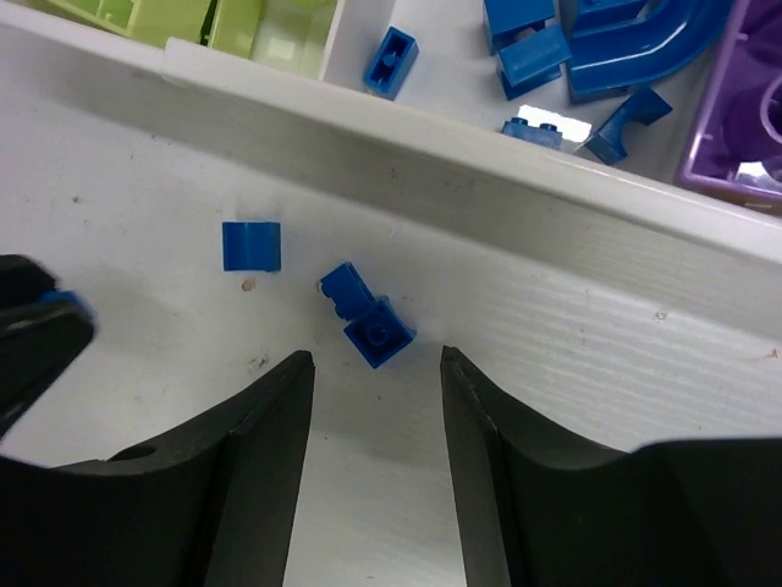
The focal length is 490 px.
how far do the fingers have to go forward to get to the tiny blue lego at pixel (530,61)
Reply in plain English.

Measured along the approach axis, the fingertips are short of the tiny blue lego at pixel (530,61) by 4.0 cm.

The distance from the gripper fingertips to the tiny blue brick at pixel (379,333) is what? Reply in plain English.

The gap between the jaw tips and the tiny blue brick at pixel (379,333) is about 0.8 cm.

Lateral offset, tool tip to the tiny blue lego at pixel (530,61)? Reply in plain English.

The off-center distance of the tiny blue lego at pixel (530,61) from the gripper centerline is 3.9 cm right.

